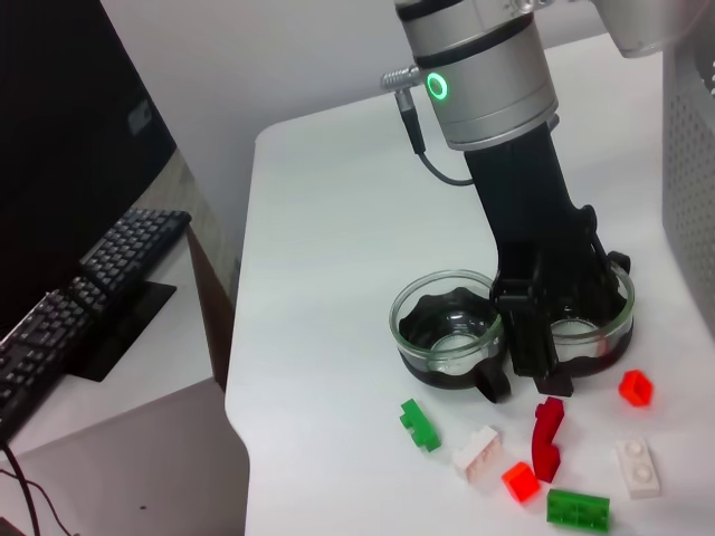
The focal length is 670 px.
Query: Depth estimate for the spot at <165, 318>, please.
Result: 88.6 centimetres
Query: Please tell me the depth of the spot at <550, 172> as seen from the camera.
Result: 34.7 centimetres
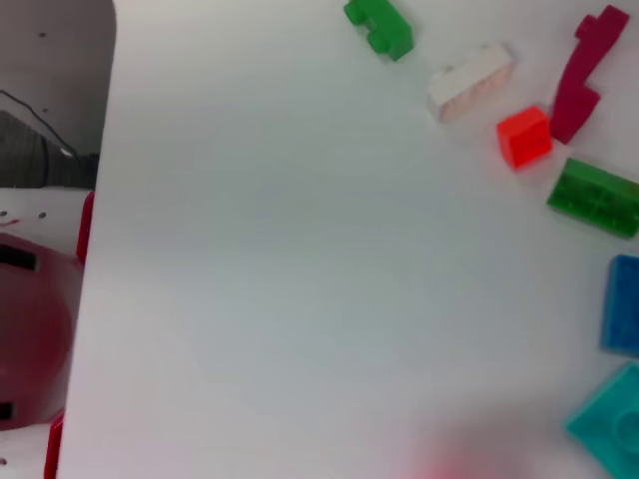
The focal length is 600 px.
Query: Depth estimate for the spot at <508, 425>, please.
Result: 20.9 centimetres
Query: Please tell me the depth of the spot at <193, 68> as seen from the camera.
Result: 25.8 centimetres
